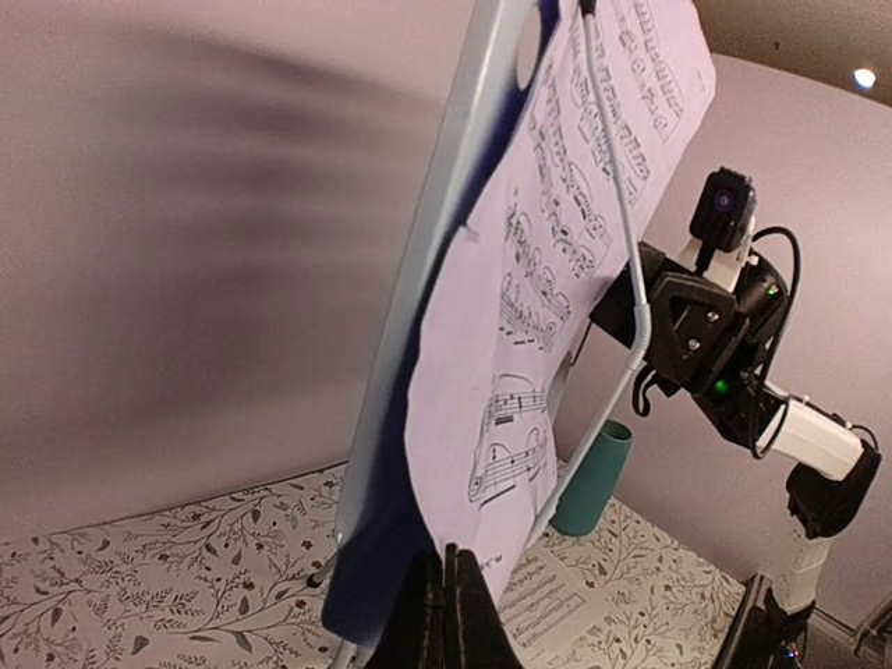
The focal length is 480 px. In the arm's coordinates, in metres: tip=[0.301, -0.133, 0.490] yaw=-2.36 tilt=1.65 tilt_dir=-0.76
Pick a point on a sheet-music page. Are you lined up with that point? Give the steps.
Sheet-music page: pixel (468, 459)
Spot straight below the gripper: (443, 568)
Offset right in the image ≈ 0.001 m
Offset up in the image ≈ 0.018 m
Image right, in the arm's axes = (cos(yaw), sin(yaw)) = (cos(-2.36), sin(-2.36)) = (-0.710, -0.704)
Image up, in the arm's axes = (-sin(yaw), cos(yaw)) = (0.704, -0.710)
Move = offset right · image right + offset up · image up = 0.001 · (-0.710, -0.704) + 0.018 · (0.704, -0.710) = (0.012, -0.013) m
Target = tip + move = (0.301, -0.133) + (0.012, -0.013) = (0.313, -0.146) m
Distance to move = √(0.012² + (-0.013)²) = 0.018 m
Lined up (within 0.02 m)? 0.018 < 0.02, so yes
